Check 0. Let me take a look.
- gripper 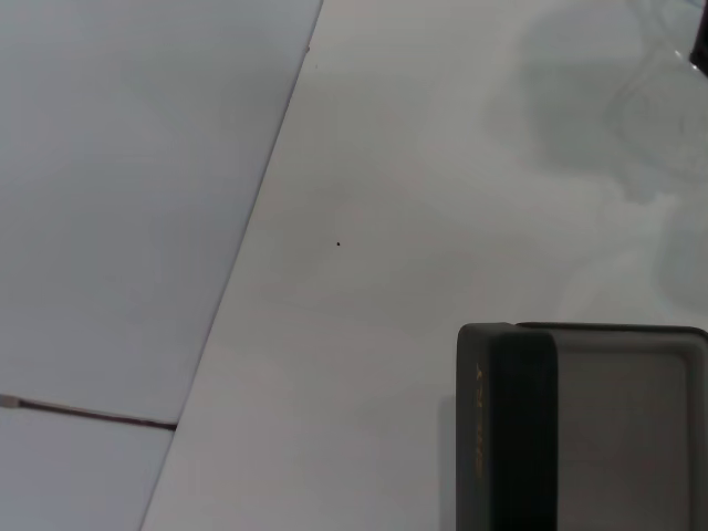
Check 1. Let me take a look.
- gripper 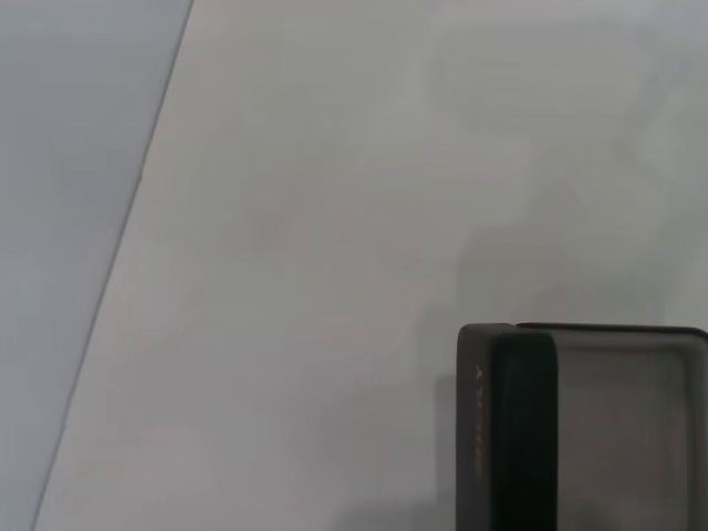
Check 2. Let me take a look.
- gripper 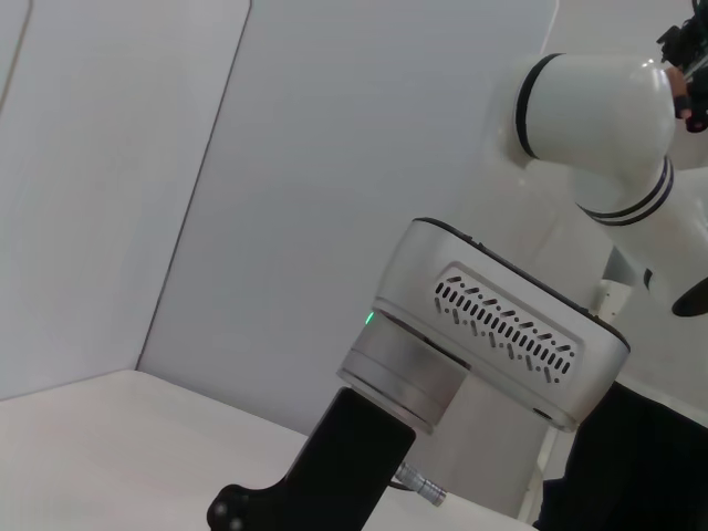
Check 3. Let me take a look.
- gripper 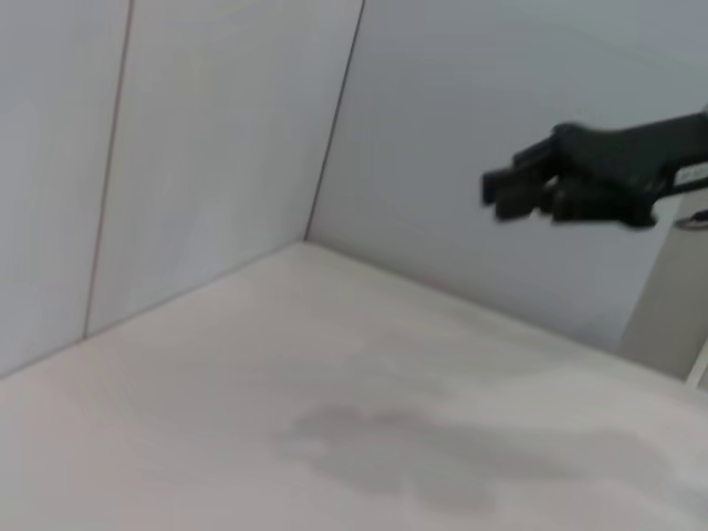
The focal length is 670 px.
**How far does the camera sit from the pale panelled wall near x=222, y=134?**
0.591m, roughly.

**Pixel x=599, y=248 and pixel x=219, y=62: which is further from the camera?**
Pixel x=599, y=248.

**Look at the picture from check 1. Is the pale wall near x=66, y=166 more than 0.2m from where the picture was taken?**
yes

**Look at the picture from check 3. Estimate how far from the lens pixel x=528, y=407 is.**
0.591m, roughly.

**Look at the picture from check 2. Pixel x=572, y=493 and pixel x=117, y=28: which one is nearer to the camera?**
Pixel x=117, y=28 is closer.

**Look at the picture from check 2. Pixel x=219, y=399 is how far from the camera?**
It's roughly 0.966m from the lens.

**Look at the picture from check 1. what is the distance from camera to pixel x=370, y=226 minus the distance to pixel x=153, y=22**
Close to -0.067m.

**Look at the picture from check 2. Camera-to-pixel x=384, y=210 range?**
Approximately 0.949m.

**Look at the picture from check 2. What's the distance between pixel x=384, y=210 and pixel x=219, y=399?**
Roughly 0.358m.

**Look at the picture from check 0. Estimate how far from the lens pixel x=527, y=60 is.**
0.372m or so.

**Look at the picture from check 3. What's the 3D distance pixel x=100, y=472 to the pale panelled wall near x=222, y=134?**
Approximately 0.317m.

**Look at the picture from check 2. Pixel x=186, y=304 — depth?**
About 0.981m.

